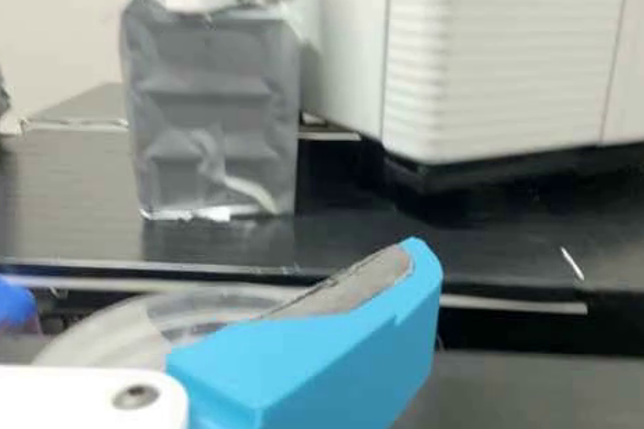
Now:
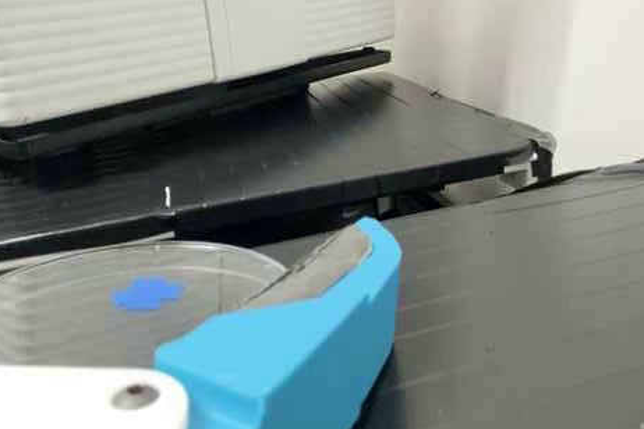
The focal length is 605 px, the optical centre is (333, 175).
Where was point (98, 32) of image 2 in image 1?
[518, 84]
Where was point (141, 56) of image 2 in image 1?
[545, 110]
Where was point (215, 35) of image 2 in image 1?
[612, 96]
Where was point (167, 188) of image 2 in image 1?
[565, 252]
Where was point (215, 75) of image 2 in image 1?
[601, 137]
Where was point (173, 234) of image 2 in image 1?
[585, 309]
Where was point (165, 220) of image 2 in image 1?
[582, 294]
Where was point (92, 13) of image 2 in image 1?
[519, 65]
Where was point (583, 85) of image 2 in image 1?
out of view
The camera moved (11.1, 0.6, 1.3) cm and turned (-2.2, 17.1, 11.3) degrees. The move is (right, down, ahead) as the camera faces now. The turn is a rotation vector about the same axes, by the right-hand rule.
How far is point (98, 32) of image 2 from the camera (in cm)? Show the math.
In image 1: (518, 84)
Lens distortion: small
Without the rotation = (518, 84) rotated by (2.2, -17.1, -11.3) degrees = (311, 48)
Parallax in x = 311 - 98 = 213 px
Pixels from centre = 311 - 333 = -22 px
Depth = (focal length * move right - pixels from centre * move ahead) / parallax = (605 * 11.1 - (-22) * 1.3) / 213 = (6715.5 - (-28.6)) / 213 = 6744.1 / 213 = 31.7 cm
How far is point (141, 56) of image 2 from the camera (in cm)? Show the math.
In image 1: (545, 110)
Lens distortion: small
Without the rotation = (545, 110) rotated by (2.2, -17.1, -11.3) degrees = (340, 69)
Parallax in x = 340 - 141 = 199 px
Pixels from centre = 340 - 333 = 7 px
Depth = (focal length * move right - pixels from centre * move ahead) / parallax = (605 * 11.1 - 7 * 1.3) / 199 = (6715.5 - 9.1) / 199 = 6706.4 / 199 = 33.7 cm
